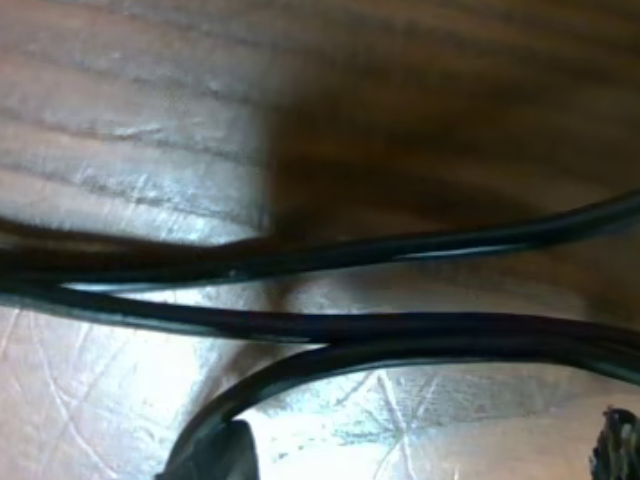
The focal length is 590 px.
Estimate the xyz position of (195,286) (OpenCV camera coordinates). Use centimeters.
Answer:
(-2.1, 0.8, 10.4)

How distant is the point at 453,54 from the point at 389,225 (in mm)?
29

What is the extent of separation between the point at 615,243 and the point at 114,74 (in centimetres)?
8.5

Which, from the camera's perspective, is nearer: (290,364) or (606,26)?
(606,26)

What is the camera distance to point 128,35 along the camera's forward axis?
9.2 cm

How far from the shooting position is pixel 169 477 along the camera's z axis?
7.8cm

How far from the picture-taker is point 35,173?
0.329 ft

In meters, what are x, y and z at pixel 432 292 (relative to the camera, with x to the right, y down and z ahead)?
(0.020, 0.009, 0.100)

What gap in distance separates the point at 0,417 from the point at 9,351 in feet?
0.047

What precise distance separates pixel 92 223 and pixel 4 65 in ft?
0.085

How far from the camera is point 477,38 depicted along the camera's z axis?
0.087 metres

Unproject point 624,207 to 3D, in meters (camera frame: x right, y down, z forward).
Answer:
(0.052, -0.006, 0.093)

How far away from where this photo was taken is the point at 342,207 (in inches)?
3.83

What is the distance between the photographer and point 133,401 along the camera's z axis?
4.41 inches

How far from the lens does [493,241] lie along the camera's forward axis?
0.096 meters

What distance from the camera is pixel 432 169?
0.308 ft

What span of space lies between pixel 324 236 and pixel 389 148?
18 mm

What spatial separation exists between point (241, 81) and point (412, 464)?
7.7 cm

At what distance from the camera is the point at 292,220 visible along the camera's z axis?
0.324ft

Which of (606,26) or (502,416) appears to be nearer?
(606,26)
